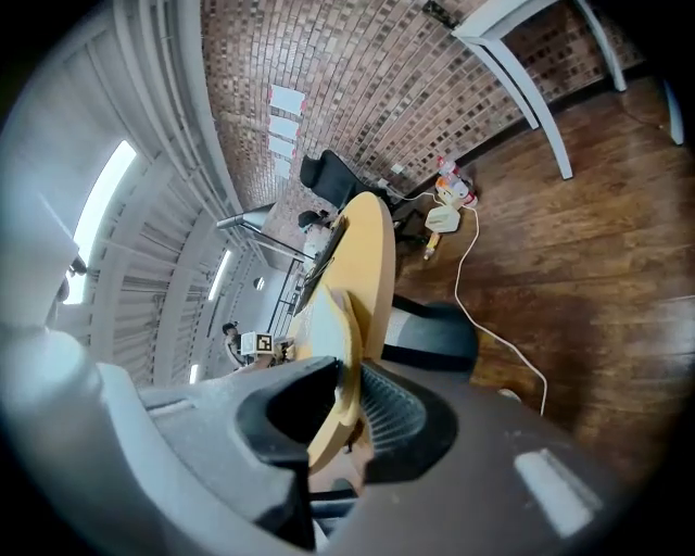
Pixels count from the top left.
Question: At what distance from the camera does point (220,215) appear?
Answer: Looks like 2.67 metres.

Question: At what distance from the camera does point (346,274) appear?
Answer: Looks like 0.32 metres.

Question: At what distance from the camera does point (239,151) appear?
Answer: Looks like 1.69 metres.

